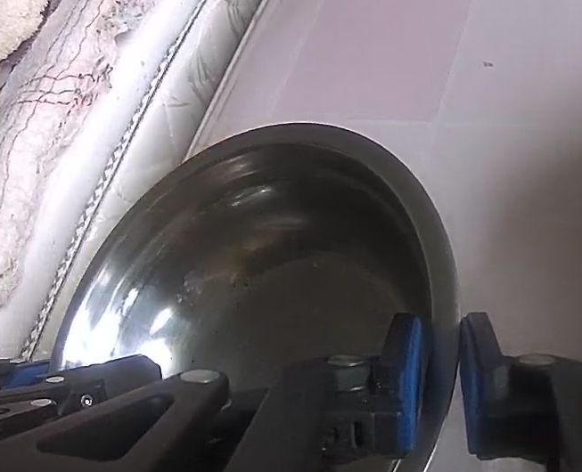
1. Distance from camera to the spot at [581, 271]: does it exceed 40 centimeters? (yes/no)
No
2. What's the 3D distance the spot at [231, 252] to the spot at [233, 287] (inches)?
0.5
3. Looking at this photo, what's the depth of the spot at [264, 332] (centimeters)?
21.7
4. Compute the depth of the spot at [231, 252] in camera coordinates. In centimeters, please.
22.8
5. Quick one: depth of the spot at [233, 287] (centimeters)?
22.9
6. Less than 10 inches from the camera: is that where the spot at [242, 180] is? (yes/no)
Yes
